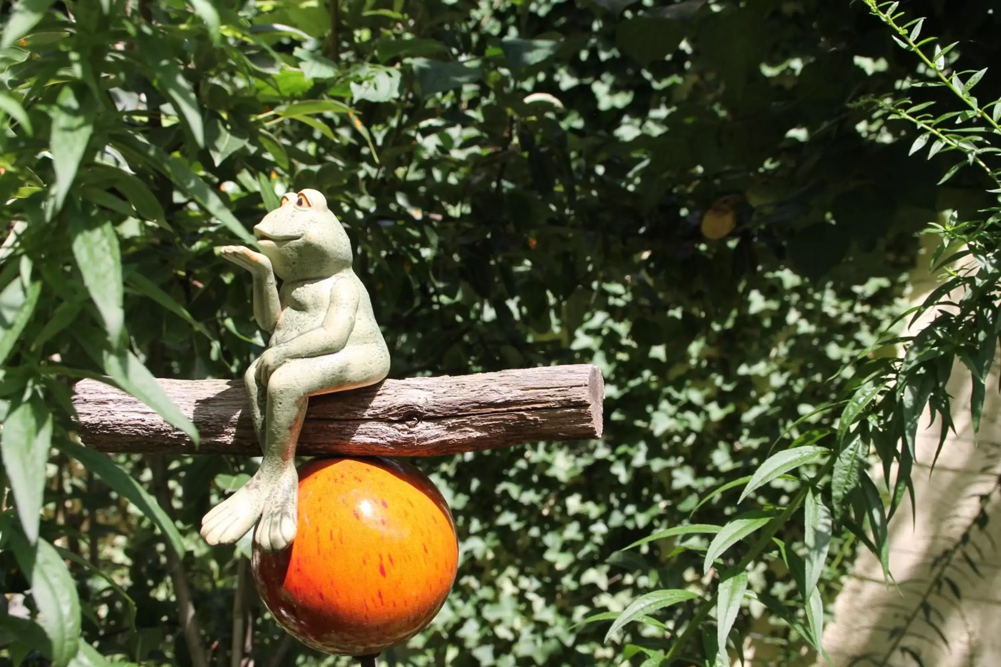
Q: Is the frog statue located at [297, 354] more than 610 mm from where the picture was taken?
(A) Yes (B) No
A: A
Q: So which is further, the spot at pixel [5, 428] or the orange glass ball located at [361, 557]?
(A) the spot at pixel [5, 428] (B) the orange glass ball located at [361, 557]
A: B
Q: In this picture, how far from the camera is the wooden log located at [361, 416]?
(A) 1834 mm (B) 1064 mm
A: B
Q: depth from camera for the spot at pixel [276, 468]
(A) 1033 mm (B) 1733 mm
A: A
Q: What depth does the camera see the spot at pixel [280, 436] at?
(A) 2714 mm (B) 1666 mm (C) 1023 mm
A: C
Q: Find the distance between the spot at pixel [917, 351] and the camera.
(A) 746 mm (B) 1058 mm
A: B
